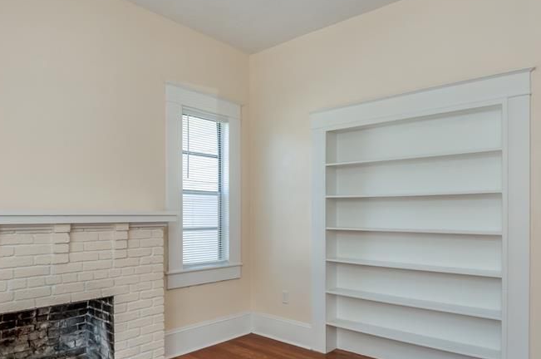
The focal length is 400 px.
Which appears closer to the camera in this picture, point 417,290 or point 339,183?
point 417,290

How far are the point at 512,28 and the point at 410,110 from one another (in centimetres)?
84

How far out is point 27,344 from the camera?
2.86 m

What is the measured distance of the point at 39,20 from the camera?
298 centimetres

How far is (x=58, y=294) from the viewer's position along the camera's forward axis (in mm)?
2695

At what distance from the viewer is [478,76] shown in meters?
2.90

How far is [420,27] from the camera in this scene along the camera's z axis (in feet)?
10.7

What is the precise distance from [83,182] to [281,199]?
186 cm

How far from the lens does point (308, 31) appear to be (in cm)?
400

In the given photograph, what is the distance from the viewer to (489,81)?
2.86m

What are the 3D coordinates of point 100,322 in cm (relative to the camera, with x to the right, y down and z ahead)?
(-133, 113, 308)

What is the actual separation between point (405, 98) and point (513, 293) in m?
1.67

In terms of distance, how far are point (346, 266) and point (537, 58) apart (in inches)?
86.5

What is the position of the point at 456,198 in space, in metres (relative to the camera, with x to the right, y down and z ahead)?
(1.48, 0.16, 3.12)

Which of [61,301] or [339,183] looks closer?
[61,301]

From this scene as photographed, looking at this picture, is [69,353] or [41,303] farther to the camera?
[69,353]

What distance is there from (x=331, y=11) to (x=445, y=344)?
291cm

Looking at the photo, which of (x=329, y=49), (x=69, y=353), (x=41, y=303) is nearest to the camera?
(x=41, y=303)

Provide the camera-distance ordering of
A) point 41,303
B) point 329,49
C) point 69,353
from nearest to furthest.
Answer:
point 41,303 → point 69,353 → point 329,49

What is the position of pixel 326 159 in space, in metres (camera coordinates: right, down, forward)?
(0.52, -0.17, 3.76)

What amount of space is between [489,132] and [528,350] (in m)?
1.57

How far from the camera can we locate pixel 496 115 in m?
2.99

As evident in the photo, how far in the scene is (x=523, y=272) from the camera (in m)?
2.60
